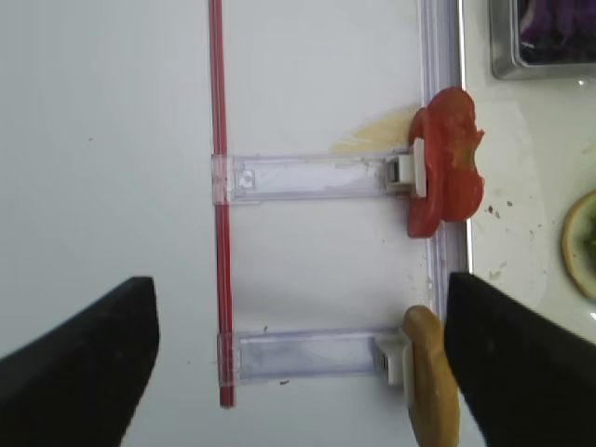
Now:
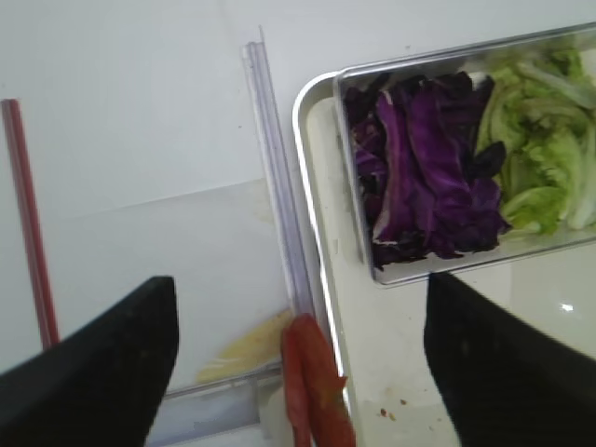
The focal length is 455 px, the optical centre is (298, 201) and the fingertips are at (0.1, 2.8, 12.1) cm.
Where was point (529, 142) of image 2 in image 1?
out of view
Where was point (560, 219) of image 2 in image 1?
out of view
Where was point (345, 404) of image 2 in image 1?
[475, 164]
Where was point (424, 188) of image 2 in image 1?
out of view
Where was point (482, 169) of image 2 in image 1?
out of view
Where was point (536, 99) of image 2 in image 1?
out of view
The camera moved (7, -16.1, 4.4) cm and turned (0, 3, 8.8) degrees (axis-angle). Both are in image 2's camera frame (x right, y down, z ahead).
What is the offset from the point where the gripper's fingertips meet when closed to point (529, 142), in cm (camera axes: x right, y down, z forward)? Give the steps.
Match in image 1: out of view, so can't triangulate
Depth ≈ 30.6 cm
Right of the camera ≈ 15.3 cm
Down from the camera ≈ -4.0 cm
From the fingertips = (right, down, depth) − fingertips = (15.3, -4.0, 30.6) − (0.1, 2.8, 12.1) = (15.2, -6.8, 18.5) cm
Between the fingers? no
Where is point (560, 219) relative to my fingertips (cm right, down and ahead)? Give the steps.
Match in image 1: out of view, so can't triangulate
Depth ≈ 29.8 cm
Right of the camera ≈ 16.9 cm
Down from the camera ≈ 1.1 cm
From the fingertips = (right, down, depth) − fingertips = (16.9, 1.1, 29.8) − (0.1, 2.8, 12.1) = (16.8, -1.7, 17.7) cm
Between the fingers? no
